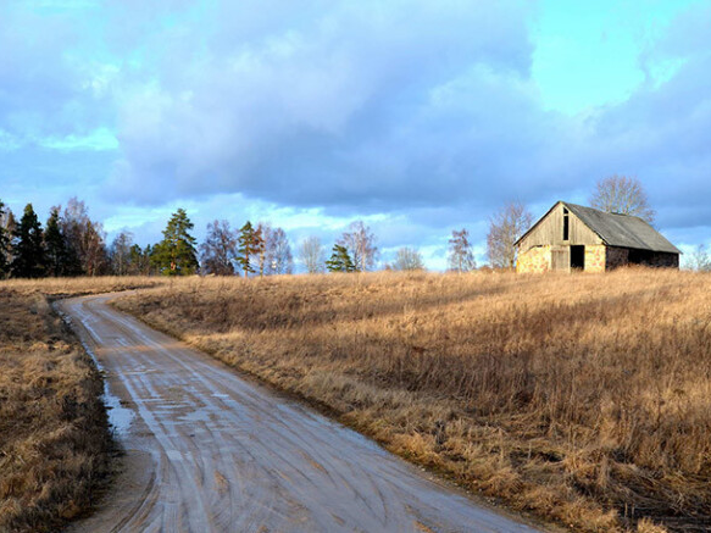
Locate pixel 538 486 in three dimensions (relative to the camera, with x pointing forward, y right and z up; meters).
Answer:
(5.51, 2.07, -2.48)

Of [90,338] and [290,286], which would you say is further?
[290,286]

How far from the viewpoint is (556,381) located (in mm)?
9483

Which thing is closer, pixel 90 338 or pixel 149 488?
pixel 149 488

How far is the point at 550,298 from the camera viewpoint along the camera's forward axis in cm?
2034

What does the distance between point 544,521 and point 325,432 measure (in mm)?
3894

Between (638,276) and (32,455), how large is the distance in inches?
1124

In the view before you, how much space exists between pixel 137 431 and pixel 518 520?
20.2 feet

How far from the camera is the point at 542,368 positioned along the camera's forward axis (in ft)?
34.1

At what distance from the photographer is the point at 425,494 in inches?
218

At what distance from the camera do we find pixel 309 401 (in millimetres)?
9990

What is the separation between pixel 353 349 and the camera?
1380 cm

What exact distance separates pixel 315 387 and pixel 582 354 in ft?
20.7

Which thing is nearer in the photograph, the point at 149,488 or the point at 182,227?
the point at 149,488

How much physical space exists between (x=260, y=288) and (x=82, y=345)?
16782 millimetres

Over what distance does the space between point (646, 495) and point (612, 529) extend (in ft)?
3.72

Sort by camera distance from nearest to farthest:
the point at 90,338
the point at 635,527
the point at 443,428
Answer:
the point at 635,527, the point at 443,428, the point at 90,338

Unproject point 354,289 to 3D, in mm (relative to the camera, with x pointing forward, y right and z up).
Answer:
(31079, -77, -1484)

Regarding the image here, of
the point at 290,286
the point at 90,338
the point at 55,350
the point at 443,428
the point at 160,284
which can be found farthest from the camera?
the point at 160,284

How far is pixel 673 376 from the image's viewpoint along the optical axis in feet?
30.5

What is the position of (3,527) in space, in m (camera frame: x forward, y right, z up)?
(4.59, -3.30, -2.44)

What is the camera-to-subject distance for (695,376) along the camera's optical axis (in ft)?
30.0

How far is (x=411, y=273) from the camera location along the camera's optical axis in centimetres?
3554
